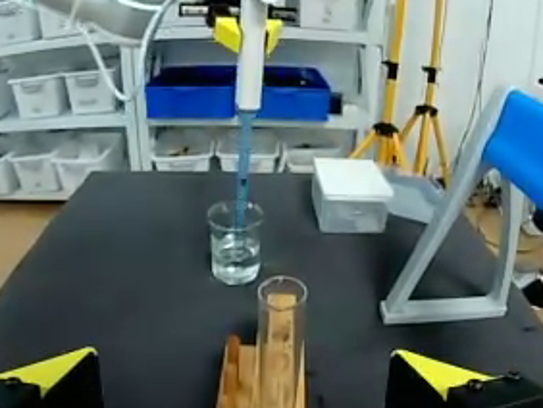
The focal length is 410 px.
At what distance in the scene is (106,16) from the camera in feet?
1.766

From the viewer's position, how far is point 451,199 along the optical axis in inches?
14.12

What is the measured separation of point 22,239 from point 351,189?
1878 millimetres

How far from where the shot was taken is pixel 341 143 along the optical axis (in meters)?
2.391

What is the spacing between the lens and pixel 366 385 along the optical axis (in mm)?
352

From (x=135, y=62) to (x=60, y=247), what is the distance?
1.434 metres

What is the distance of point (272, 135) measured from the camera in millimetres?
2204

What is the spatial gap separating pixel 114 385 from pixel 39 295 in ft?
0.598

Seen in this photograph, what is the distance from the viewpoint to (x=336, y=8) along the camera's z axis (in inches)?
64.77

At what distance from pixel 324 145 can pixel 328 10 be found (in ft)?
2.877

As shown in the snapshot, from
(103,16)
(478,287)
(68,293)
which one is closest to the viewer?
(68,293)

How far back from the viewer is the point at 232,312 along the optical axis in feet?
1.438

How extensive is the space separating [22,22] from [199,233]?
1789 millimetres

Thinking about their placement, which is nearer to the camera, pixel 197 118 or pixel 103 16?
pixel 103 16

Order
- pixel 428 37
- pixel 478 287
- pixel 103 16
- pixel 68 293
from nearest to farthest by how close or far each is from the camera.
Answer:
pixel 68 293 → pixel 478 287 → pixel 103 16 → pixel 428 37

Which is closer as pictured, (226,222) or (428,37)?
(226,222)

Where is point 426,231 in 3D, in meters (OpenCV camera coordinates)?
(0.156, 0.027, 0.388)

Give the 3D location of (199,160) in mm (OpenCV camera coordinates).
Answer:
(-357, -217, 1991)

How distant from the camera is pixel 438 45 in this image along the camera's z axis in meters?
1.796

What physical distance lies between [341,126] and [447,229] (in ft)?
5.269

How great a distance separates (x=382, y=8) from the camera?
1.985 meters

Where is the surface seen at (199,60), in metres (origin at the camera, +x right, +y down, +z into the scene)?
(-0.417, -0.848, 2.267)

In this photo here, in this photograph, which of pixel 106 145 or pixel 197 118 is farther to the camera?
pixel 106 145
